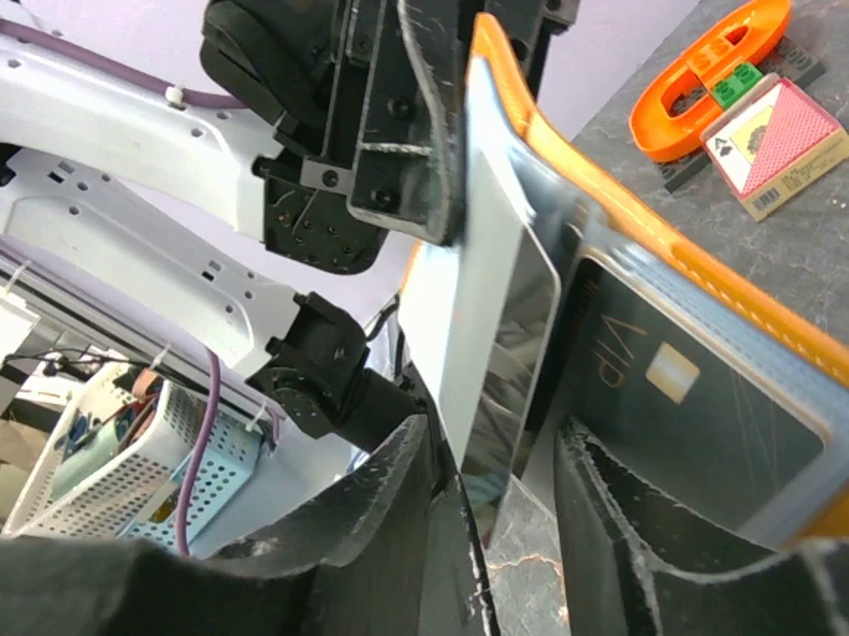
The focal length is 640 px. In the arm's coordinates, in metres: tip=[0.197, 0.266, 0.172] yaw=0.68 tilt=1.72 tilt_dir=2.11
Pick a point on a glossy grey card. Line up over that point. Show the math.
Glossy grey card: pixel (508, 338)
Going straight down, the gripper lands at: (492, 425)
Gap right in the picture ≈ 0.021 m
Gap up in the picture ≈ 0.000 m
Picture right, in the arm's axes = (cos(yaw), sin(yaw)) = (cos(0.68), sin(0.68)) = (0.778, 0.629)
Picture up, in the arm's axes = (-sin(yaw), cos(yaw)) = (-0.629, 0.778)
Move = gap right × picture right + gap up × picture up = 0.021 × (0.778, 0.629) + 0.000 × (-0.629, 0.778) = (0.016, 0.013) m
Goal = tip + move = (0.197, 0.266) + (0.016, 0.013) = (0.213, 0.279) m
Distance to move = √(0.016² + 0.013²) = 0.021 m
Already lined up (within 0.02 m)? 0.021 ≥ 0.02, so no
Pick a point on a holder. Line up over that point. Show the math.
Holder: pixel (761, 338)
Going straight down, the gripper lands at: (492, 425)
Gap right in the picture ≈ 0.062 m
Gap up in the picture ≈ -0.022 m, ignoring height (the point only appears above the landing spot because of the viewpoint)
Picture right, in the arm's axes = (cos(yaw), sin(yaw)) = (cos(0.68), sin(0.68)) = (0.778, 0.629)
Picture up, in the arm's axes = (-sin(yaw), cos(yaw)) = (-0.629, 0.778)
Move = gap right × picture right + gap up × picture up = 0.062 × (0.778, 0.629) + (-0.022) × (-0.629, 0.778) = (0.062, 0.022) m
Goal = tip + move = (0.197, 0.266) + (0.062, 0.022) = (0.259, 0.288) m
Distance to move = √(0.062² + 0.022²) = 0.066 m
Already lined up (within 0.02 m)? 0.066 ≥ 0.02, so no
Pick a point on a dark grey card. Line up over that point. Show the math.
Dark grey card: pixel (702, 425)
Going straight down, the gripper lands at: (492, 425)
Gap right in the picture ≈ 0.045 m
Gap up in the picture ≈ -0.024 m
Picture right, in the arm's axes = (cos(yaw), sin(yaw)) = (cos(0.68), sin(0.68)) = (0.778, 0.629)
Picture up, in the arm's axes = (-sin(yaw), cos(yaw)) = (-0.629, 0.778)
Move = gap right × picture right + gap up × picture up = 0.045 × (0.778, 0.629) + (-0.024) × (-0.629, 0.778) = (0.050, 0.010) m
Goal = tip + move = (0.197, 0.266) + (0.050, 0.010) = (0.247, 0.276) m
Distance to move = √(0.050² + 0.010²) = 0.051 m
Already lined up (within 0.02 m)? 0.051 ≥ 0.02, so no
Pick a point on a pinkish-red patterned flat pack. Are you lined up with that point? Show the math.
Pinkish-red patterned flat pack: pixel (776, 140)
Going straight down, the gripper lands at: (492, 425)
Gap right in the picture ≈ 0.101 m
Gap up in the picture ≈ 0.274 m
Picture right, in the arm's axes = (cos(yaw), sin(yaw)) = (cos(0.68), sin(0.68)) = (0.778, 0.629)
Picture up, in the arm's axes = (-sin(yaw), cos(yaw)) = (-0.629, 0.778)
Move = gap right × picture right + gap up × picture up = 0.101 × (0.778, 0.629) + 0.274 × (-0.629, 0.778) = (-0.094, 0.277) m
Goal = tip + move = (0.197, 0.266) + (-0.094, 0.277) = (0.103, 0.543) m
Distance to move = √((-0.094)² + 0.277²) = 0.293 m
Lined up (within 0.02 m)? 0.293 ≥ 0.02, so no
